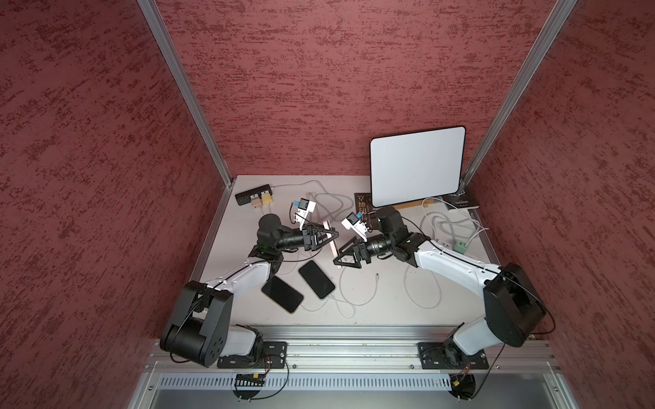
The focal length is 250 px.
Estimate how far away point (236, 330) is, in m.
0.581
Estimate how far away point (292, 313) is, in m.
0.829
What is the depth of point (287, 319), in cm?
83.0
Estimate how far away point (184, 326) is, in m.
0.441
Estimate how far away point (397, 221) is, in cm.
66.4
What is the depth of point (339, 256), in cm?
69.3
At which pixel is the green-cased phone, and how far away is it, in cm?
(317, 279), 89.9 cm
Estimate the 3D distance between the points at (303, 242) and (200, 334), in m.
0.317
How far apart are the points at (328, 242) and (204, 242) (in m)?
0.654
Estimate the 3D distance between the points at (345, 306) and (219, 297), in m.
0.508
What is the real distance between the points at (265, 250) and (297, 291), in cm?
26.7
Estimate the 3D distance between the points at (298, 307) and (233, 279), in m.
0.388
